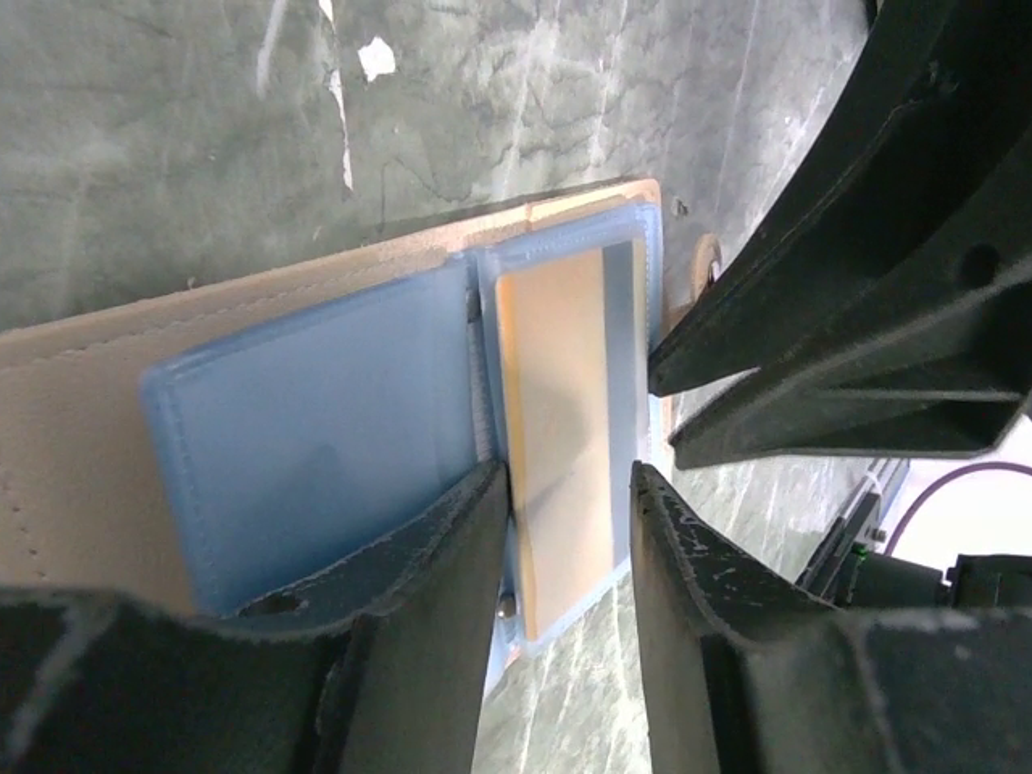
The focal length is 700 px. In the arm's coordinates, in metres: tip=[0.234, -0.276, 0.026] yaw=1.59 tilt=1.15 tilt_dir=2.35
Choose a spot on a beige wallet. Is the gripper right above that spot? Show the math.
Beige wallet: pixel (28, 394)
Spot straight below the gripper: (541, 468)
Gap right in the image ≈ -0.087 m
Gap up in the image ≈ 0.031 m
Image right, in the arm's axes = (cos(yaw), sin(yaw)) = (cos(1.59), sin(1.59)) = (-0.019, 1.000)
Image up, in the arm's axes = (-sin(yaw), cos(yaw)) = (-1.000, -0.019)
Move = gap right · image right + gap up · image up = -0.087 · (-0.019, 1.000) + 0.031 · (-1.000, -0.019) = (-0.029, -0.088) m
Goal = tip + move = (0.234, -0.276) + (-0.029, -0.088) = (0.205, -0.364) m
Length of the move = √((-0.029)² + (-0.088)²) = 0.093 m
Lined up (within 0.02 m)? 0.093 ≥ 0.02, so no
